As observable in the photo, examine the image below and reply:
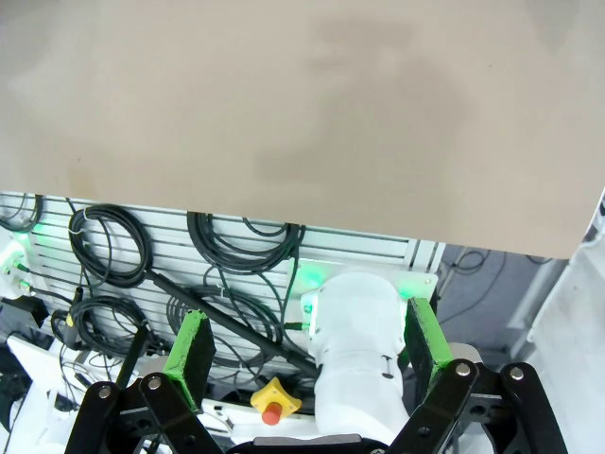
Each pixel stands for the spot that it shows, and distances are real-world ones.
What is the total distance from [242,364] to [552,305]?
1459 mm

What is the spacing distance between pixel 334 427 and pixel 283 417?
1.154 feet

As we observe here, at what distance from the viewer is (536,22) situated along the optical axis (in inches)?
8.13

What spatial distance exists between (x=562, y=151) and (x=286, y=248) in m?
0.397

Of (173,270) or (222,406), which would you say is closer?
(173,270)

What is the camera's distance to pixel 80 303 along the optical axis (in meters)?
0.616

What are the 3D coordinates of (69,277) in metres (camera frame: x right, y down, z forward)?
(-0.523, 0.090, 0.636)

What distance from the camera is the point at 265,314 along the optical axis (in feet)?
1.991

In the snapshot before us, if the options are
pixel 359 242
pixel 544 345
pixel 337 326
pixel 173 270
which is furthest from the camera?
pixel 544 345

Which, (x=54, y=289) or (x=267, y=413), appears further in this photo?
(x=54, y=289)

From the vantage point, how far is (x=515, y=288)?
4.694 feet

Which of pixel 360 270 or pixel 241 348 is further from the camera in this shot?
pixel 241 348

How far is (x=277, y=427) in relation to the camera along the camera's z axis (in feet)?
2.290

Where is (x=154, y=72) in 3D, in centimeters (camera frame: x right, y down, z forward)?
(-13.8, -15.3, 27.1)

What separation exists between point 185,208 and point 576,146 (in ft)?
1.356

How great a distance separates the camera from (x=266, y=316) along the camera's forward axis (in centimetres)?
61.0

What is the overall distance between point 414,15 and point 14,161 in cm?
49.5

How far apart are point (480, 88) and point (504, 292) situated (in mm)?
1506

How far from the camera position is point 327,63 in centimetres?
25.8

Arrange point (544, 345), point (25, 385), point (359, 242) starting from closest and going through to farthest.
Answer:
point (359, 242) → point (25, 385) → point (544, 345)

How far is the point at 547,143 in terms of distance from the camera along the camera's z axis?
264 millimetres

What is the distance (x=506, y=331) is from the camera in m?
1.585

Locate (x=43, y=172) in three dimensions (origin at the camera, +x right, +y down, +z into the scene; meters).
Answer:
(-0.328, -0.082, 0.339)
